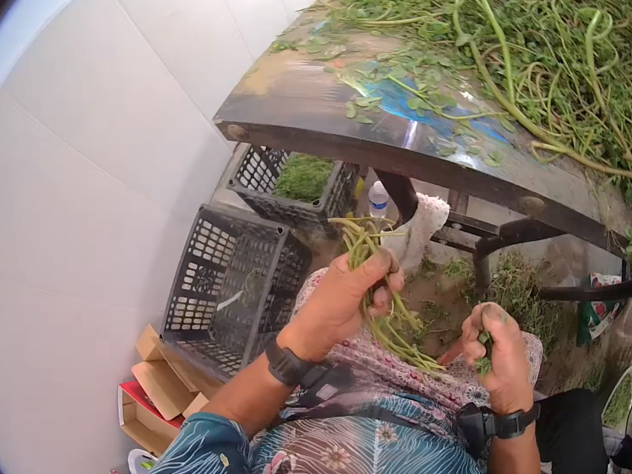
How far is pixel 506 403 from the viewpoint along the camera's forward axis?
0.210 metres

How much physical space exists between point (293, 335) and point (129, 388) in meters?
0.999

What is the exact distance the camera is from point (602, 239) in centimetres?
16.2

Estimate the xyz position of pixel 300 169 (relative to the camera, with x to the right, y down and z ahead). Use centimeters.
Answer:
(-6.5, -26.4, 104.5)

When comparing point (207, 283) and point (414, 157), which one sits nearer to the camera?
point (414, 157)

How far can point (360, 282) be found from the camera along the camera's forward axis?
25.5 centimetres

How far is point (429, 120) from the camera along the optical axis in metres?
0.229

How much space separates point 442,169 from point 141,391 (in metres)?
1.178

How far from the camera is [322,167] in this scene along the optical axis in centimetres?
102.6

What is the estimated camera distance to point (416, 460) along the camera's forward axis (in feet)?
0.604

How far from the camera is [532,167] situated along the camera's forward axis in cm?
19.1

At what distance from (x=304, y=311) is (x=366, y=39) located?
350mm

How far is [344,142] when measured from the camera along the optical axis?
0.831 ft

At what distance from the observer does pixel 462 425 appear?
0.771 feet

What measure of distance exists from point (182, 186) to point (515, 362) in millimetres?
1217

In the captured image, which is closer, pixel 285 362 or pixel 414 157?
pixel 414 157

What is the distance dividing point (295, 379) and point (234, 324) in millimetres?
807

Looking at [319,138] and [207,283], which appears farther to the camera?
[207,283]

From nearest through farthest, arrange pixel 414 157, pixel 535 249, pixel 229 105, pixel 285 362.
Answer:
1. pixel 414 157
2. pixel 285 362
3. pixel 229 105
4. pixel 535 249

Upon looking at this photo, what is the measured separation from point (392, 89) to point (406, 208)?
28.2 cm

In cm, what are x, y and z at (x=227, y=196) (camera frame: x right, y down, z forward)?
(-40.6, -18.6, 118.3)

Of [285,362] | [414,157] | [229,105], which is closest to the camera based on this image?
[414,157]

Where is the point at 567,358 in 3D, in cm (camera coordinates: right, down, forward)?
(99.7, 49.1, 64.5)
